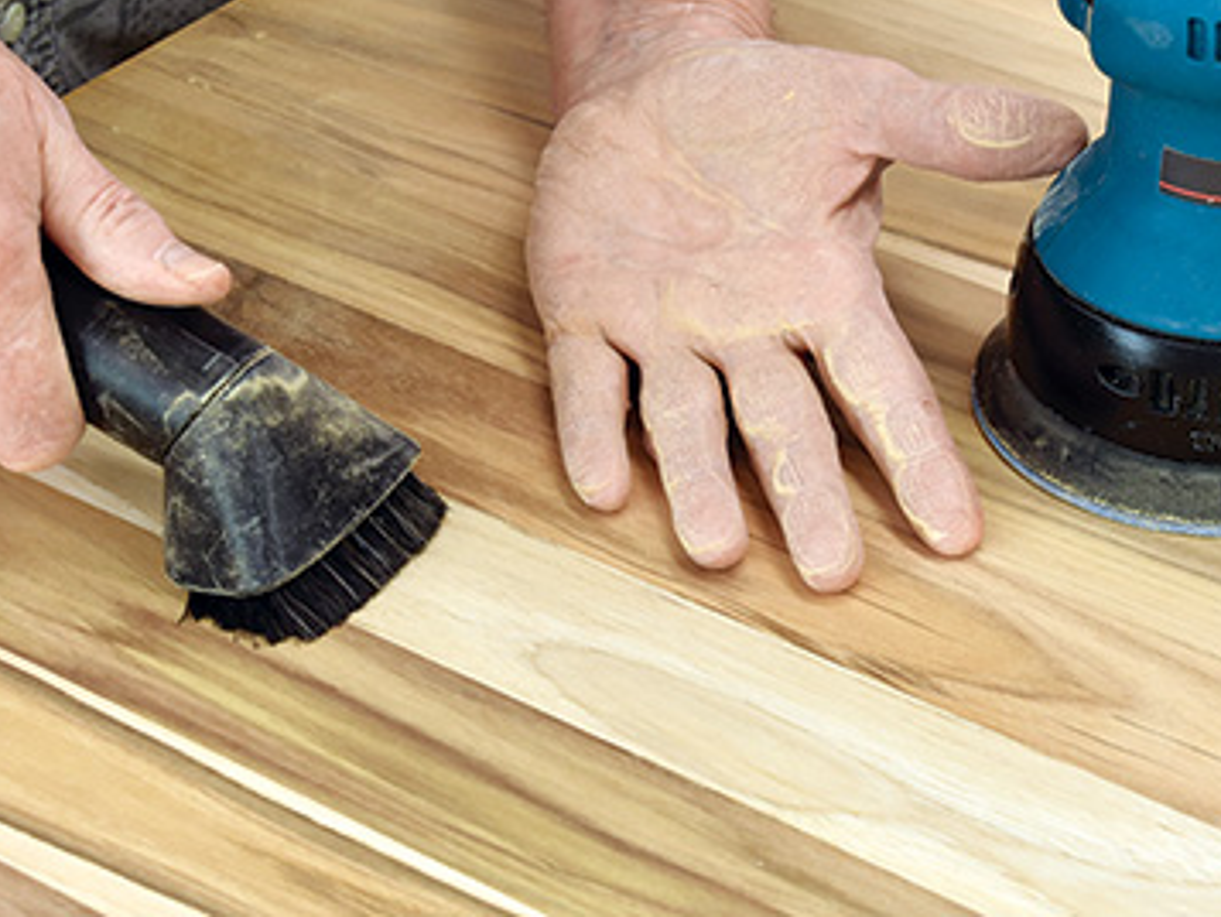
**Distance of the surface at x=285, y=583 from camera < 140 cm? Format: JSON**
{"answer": true}

